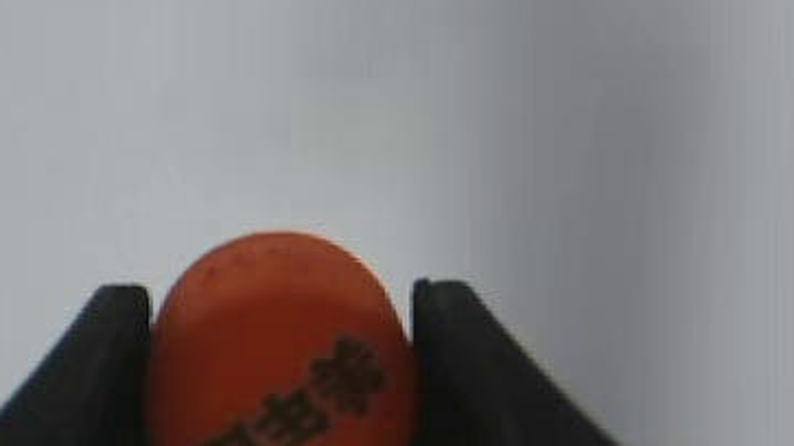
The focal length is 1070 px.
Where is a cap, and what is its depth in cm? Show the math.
Position in the image: (281, 381)
Opposite edges: (149, 381), (414, 381)
Size in pixels = 414 - 149 = 265 px
True size ~ 2.7 cm
Depth = focal length * true size / size in pixels = 1070 * 2.7 / 265 = 10.9 cm
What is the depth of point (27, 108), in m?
0.323
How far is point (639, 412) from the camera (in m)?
0.308
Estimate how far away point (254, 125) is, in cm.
31.7
